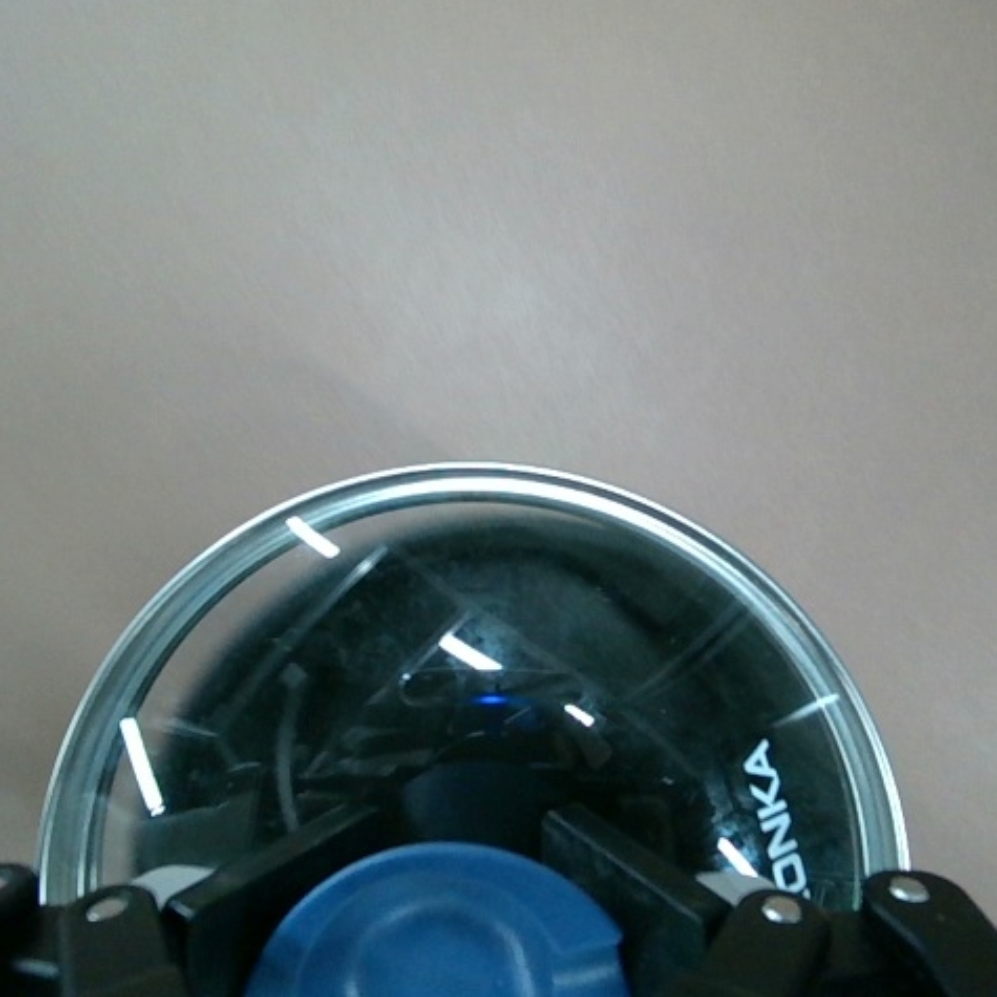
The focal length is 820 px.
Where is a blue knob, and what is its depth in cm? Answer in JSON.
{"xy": [441, 947], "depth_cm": 12.6}
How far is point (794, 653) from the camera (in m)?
0.189
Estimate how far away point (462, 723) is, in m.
0.193
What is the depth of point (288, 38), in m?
0.262
